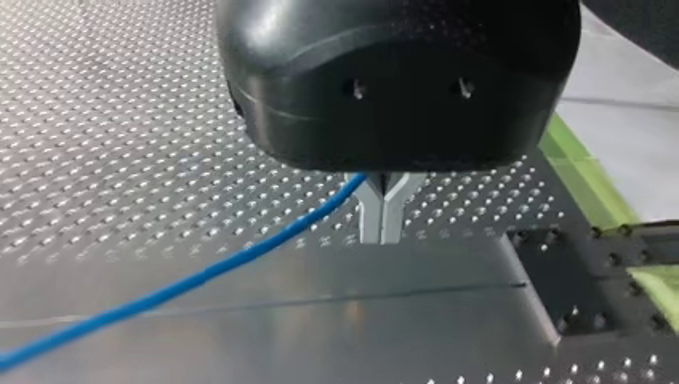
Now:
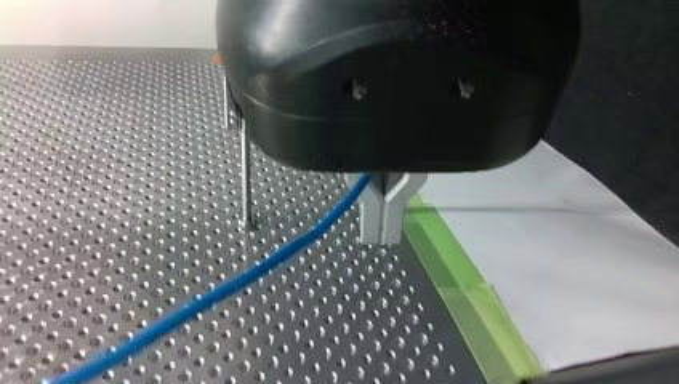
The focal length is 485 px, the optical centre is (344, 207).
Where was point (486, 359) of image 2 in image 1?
[591, 209]
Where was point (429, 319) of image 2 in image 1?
[541, 178]
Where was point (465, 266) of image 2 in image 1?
[572, 143]
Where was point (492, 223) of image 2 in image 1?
[597, 112]
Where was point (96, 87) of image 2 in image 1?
out of view
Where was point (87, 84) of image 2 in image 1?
out of view
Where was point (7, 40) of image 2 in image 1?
out of view
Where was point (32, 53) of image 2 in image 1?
out of view
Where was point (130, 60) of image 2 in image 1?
out of view
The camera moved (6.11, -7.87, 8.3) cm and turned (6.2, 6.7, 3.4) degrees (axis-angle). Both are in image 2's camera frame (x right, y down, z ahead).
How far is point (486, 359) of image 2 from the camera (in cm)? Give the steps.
Match in image 1: (591, 209)
Lens distortion: small
Without the rotation = (591, 209) rotated by (-6.2, -6.7, -3.4) degrees = (525, 248)
Shift in y = 248 − 359 = -111 px
Pixels from centre = 248 − 207 = 41 px
Depth = (focal length × move down − pixels from centre × move ahead) / shift = (485 × (-7.87) − 41 × 8.3) / (-111) = (-3816.95 − 340.3) / (-111) = -4157.25 / (-111) = 37.5 cm
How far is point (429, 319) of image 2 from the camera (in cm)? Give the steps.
Match in image 1: (541, 178)
Lens distortion: small
Without the rotation = (541, 178) rotated by (-6.2, -6.7, -3.4) degrees = (477, 221)
Shift in y = 221 − 319 = -98 px
Pixels from centre = 221 − 207 = 14 px
Depth = (focal length × move down − pixels from centre × move ahead) / shift = (485 × (-7.87) − 14 × 8.3) / (-98) = (-3816.95 − 116.2) / (-98) = -3933.15 / (-98) = 40.1 cm
